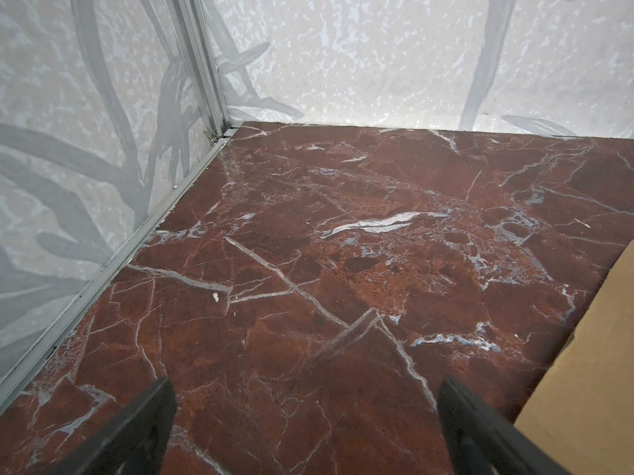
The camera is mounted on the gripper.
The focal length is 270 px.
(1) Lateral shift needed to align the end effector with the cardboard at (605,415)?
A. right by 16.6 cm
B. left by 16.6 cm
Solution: A.
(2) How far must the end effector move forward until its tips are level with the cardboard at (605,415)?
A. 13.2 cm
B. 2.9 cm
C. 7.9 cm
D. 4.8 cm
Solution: B.
